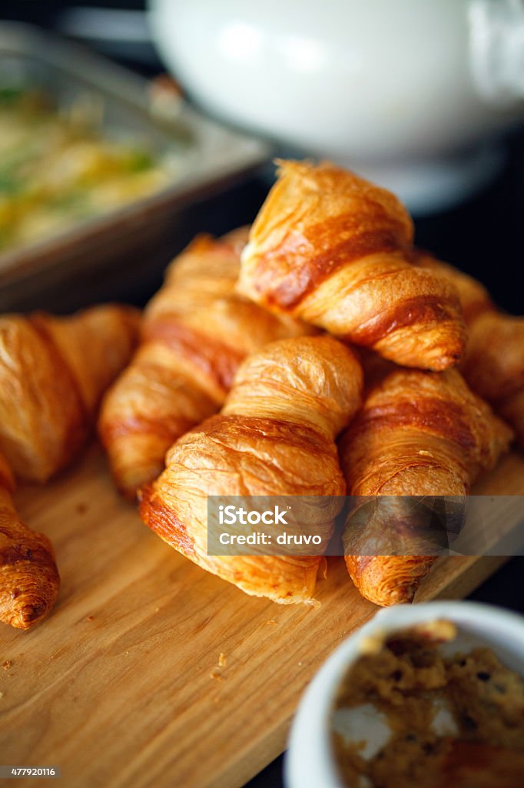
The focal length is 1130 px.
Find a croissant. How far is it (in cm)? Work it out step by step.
Position in the image: (184, 358)
Endpoints: (117, 484), (244, 228)
Apparent span = √((244 − 117)² + (484 − 228)²) = 286 px
Actual span ≈ 10.5 cm
Distance from the camera = focal length × actual span ÷ apparent span = 1130 × 10.5 ÷ 286 = 41.5 cm
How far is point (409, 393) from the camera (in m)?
0.387
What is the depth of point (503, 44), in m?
0.482
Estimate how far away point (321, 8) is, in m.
0.498
